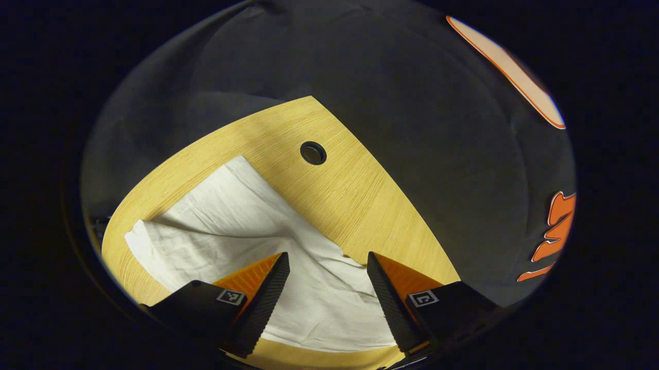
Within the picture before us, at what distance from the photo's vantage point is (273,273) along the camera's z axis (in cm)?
10.4

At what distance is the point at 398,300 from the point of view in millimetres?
67

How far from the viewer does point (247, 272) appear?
9.9 centimetres

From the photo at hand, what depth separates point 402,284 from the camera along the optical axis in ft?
0.275

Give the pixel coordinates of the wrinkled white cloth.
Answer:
(247, 226)

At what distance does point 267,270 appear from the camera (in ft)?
0.350

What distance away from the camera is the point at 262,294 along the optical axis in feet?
0.240
